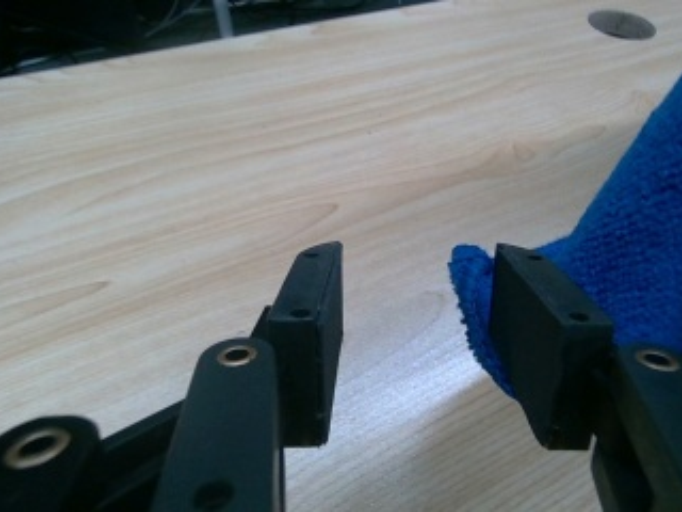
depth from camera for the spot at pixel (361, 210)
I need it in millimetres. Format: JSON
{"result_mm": 211}
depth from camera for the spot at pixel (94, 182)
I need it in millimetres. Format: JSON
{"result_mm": 224}
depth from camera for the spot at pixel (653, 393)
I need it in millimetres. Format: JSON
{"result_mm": 59}
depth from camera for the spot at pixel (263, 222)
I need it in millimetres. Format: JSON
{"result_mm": 206}
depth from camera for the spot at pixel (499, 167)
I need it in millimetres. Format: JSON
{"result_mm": 230}
